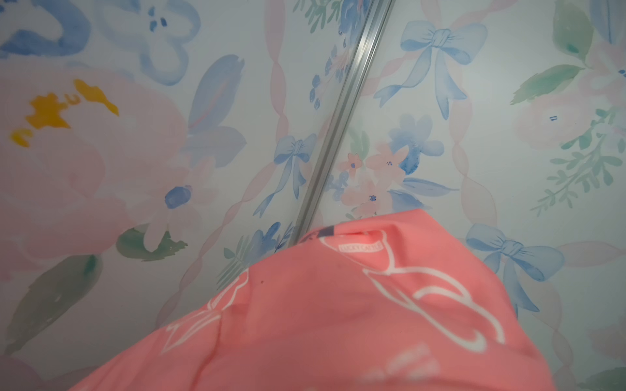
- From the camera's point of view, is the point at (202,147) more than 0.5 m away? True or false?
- false
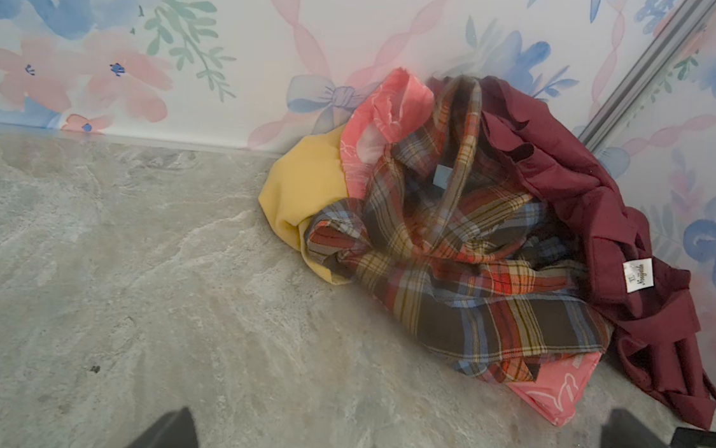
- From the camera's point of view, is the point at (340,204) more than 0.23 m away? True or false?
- true
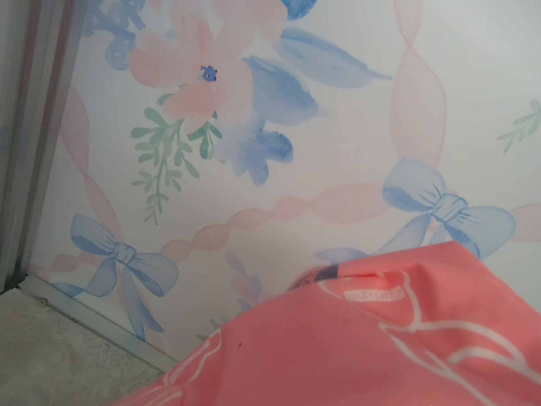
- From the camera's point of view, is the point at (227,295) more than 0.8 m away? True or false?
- false
